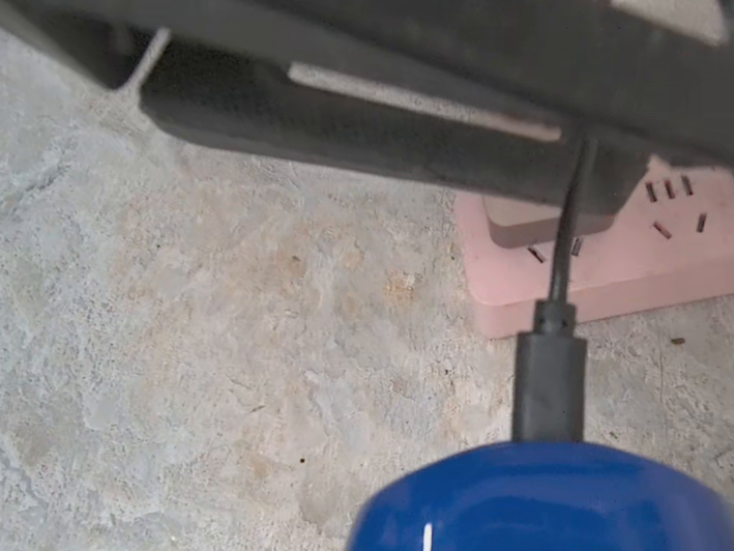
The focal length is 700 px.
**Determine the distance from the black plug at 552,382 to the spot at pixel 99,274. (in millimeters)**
224 millimeters

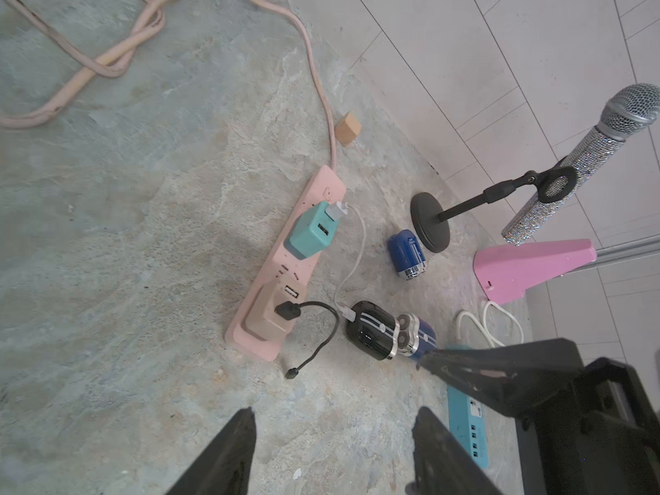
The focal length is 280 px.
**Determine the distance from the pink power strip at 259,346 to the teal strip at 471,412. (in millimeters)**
335 millimeters

